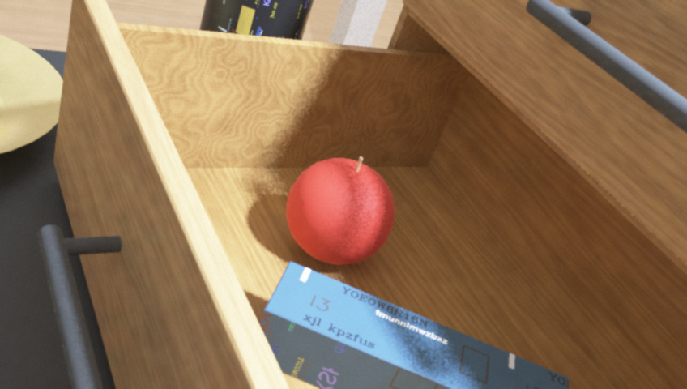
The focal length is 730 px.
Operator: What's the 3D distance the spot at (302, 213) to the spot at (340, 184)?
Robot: 3.0 centimeters.
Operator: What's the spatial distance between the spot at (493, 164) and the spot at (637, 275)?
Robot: 15.0 centimeters.
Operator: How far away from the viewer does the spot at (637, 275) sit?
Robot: 46.5 centimeters.
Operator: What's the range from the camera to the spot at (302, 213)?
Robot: 46.1 centimeters.
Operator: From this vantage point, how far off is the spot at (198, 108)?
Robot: 50.2 centimeters.
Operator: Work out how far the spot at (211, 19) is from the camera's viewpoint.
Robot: 57.2 centimeters.
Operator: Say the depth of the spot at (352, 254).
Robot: 46.5 centimeters.
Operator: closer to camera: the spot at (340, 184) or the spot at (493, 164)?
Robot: The spot at (340, 184).
